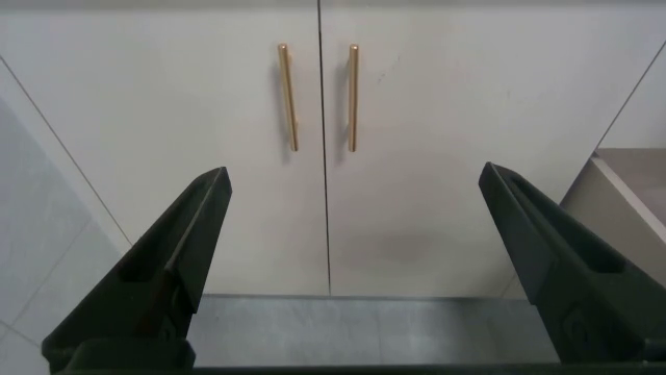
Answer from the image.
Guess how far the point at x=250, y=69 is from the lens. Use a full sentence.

From the lens, the point at x=250, y=69 is about 36.7 centimeters away.

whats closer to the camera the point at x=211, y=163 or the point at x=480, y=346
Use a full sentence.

Of the point at x=211, y=163 and the point at x=480, y=346, the one in front from the camera's view is the point at x=211, y=163.

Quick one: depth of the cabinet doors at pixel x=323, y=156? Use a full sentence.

In camera coordinates, the cabinet doors at pixel x=323, y=156 have a depth of 45.0 centimeters.

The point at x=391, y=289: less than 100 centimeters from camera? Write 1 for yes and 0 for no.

1

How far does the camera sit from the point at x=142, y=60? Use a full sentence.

The depth at the point at x=142, y=60 is 36.2 centimeters.

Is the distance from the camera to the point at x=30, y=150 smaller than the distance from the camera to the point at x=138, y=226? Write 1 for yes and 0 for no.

1

